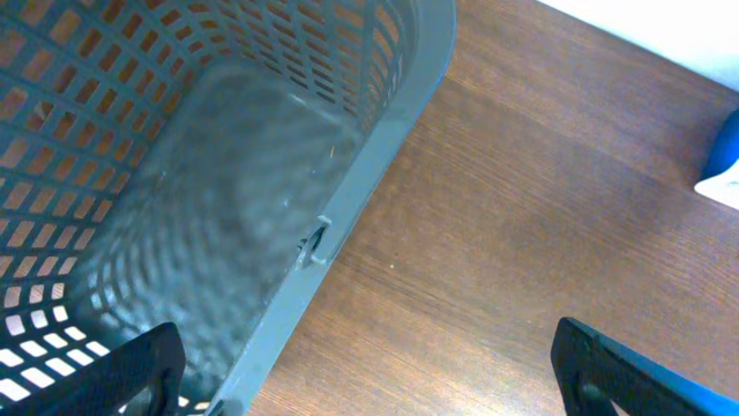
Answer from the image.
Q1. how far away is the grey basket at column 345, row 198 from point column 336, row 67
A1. 21.2cm

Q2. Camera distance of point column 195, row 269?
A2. 43.3cm

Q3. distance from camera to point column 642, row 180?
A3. 45.7cm

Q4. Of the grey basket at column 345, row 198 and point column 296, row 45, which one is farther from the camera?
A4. point column 296, row 45

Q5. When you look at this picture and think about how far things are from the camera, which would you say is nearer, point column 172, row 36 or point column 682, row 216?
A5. point column 172, row 36

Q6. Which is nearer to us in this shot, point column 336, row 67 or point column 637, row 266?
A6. point column 336, row 67

